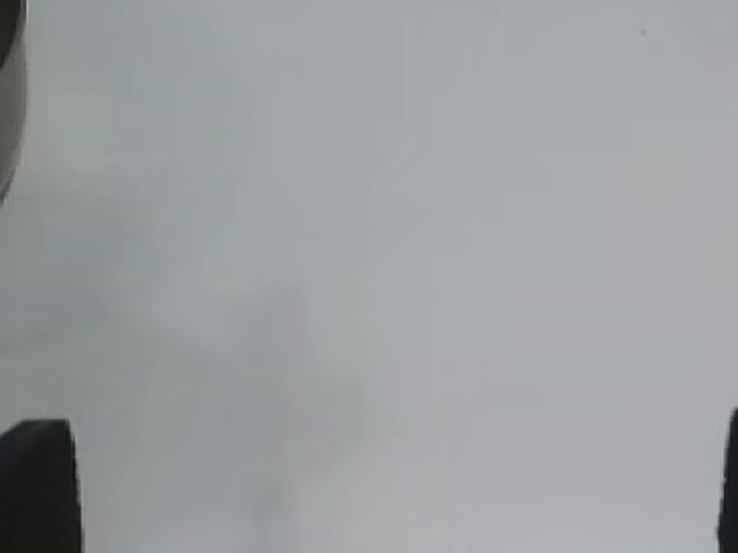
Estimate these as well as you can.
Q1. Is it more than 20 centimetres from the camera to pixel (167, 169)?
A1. Yes

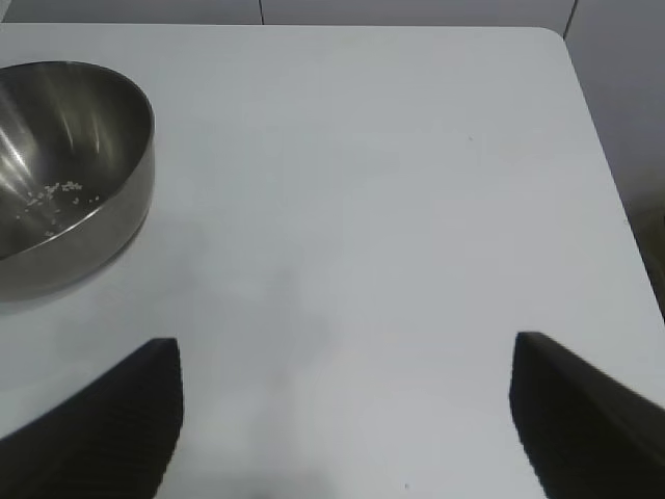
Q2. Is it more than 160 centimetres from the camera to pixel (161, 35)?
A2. No

